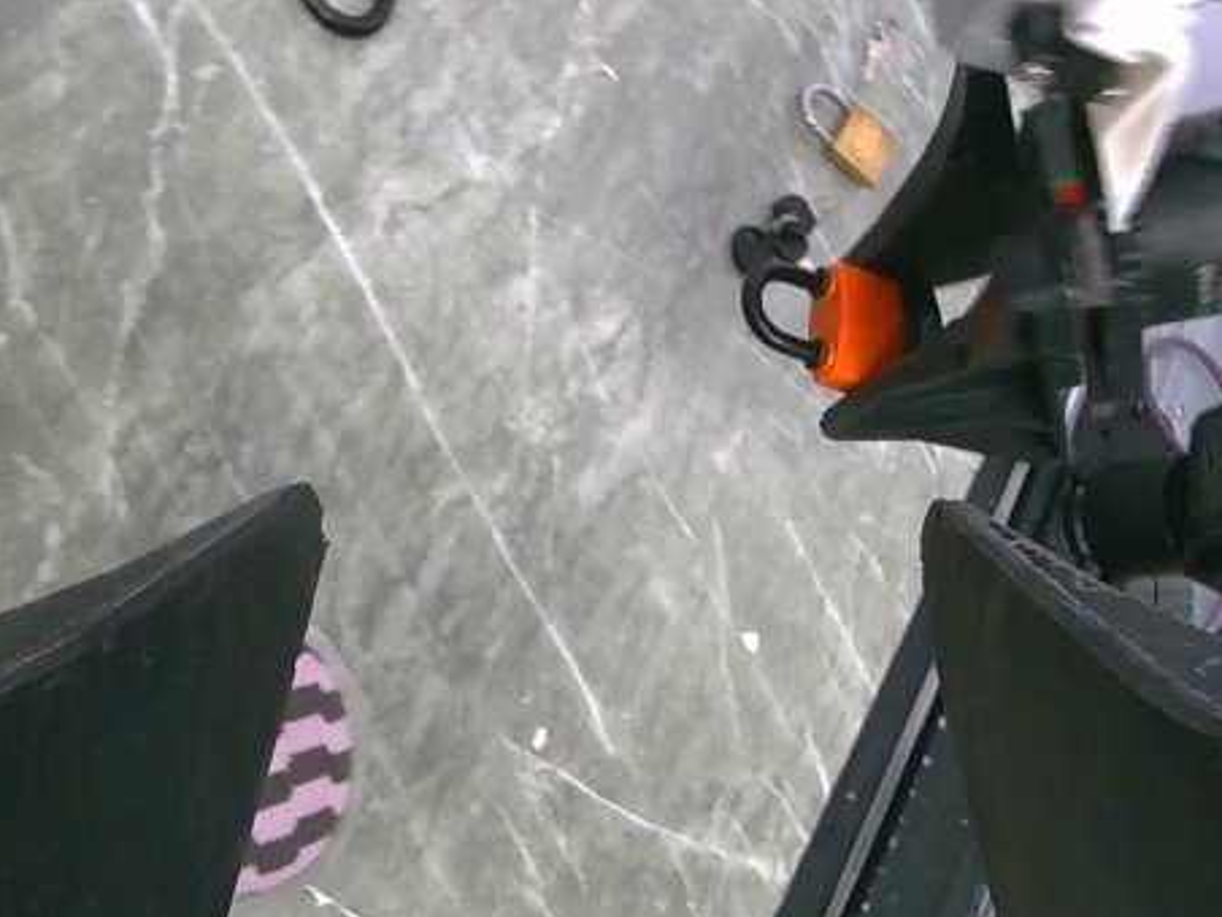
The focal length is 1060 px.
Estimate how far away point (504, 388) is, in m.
0.42
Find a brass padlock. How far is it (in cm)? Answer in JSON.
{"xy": [855, 142], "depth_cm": 54.7}
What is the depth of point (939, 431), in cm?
34.2
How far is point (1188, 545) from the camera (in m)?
0.51
